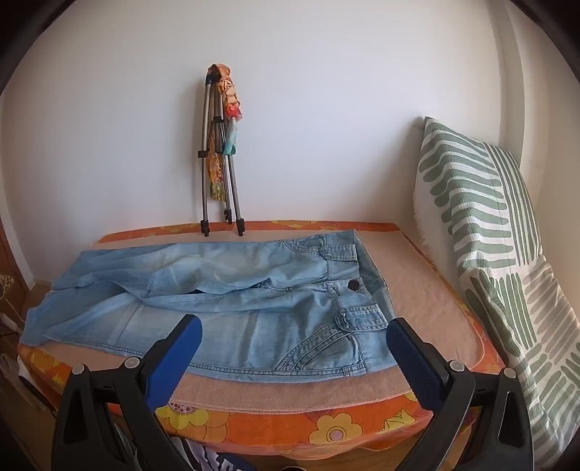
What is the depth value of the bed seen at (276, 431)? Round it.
around 22 cm

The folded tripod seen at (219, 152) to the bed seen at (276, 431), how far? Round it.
around 62 cm

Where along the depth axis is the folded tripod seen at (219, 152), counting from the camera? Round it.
around 55 cm

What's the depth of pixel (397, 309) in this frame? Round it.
around 43 cm

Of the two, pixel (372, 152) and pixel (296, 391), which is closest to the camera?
pixel (296, 391)

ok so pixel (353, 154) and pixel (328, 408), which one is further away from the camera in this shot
pixel (353, 154)

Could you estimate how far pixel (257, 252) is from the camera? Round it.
around 53 cm

